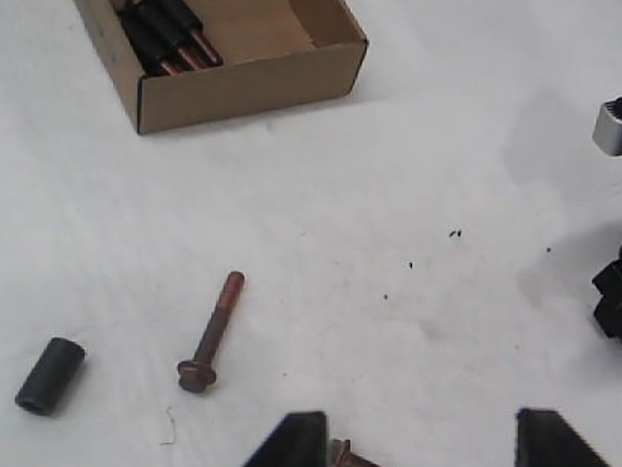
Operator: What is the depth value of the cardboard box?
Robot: About 470 mm
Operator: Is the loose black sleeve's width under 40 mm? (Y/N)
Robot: Y
